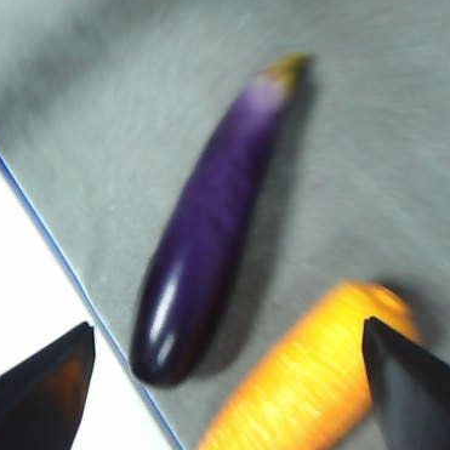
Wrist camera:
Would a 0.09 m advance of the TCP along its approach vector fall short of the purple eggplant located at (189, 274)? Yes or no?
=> Yes
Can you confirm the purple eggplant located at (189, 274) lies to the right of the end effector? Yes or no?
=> No
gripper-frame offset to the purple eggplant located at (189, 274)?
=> Left by 0.019 m / down by 0.056 m / forward by 0.133 m
